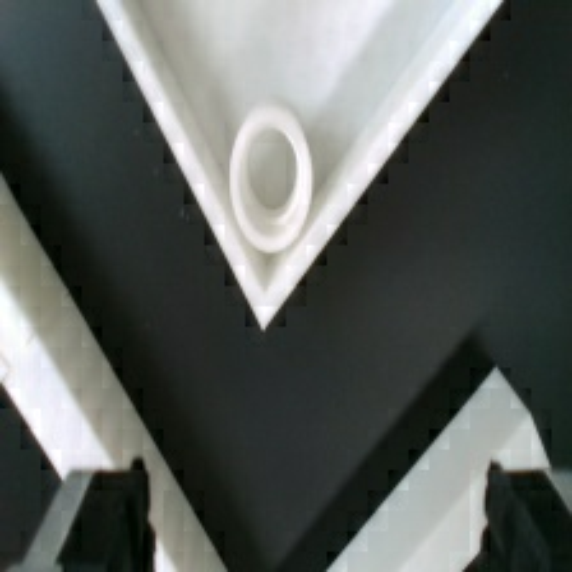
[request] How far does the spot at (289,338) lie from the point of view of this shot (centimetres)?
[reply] 19.7
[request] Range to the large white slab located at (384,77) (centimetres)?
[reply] 17.7
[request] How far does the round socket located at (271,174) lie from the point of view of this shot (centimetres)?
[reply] 18.3
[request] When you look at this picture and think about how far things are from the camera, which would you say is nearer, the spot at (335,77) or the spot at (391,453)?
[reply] spot at (335,77)
